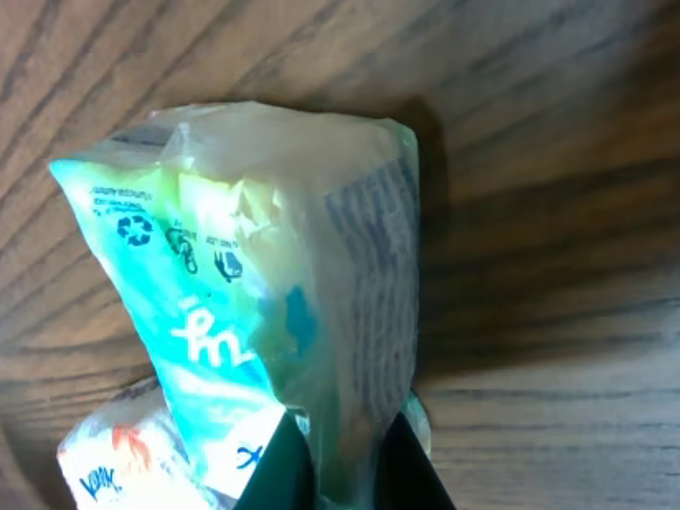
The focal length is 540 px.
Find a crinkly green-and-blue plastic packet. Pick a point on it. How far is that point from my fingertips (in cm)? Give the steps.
Where the fingertips would meet: at (360, 438), depth ≈ 9.5 cm
Crinkly green-and-blue plastic packet: at (243, 202), depth ≈ 6.3 cm
Forward = object depth − fingertip depth = 6.3 − 9.5 = -3.2 cm
Right of the fingertips ≈ -1.4 cm
Down from the fingertips ≈ -4.0 cm
Straight-line distance = √(forward² + right² + down²) = √((-3.2)² + (-1.4)² + (-4.0)²) = 5.3 cm
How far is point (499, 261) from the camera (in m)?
0.081
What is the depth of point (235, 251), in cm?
6.6
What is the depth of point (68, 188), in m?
0.078
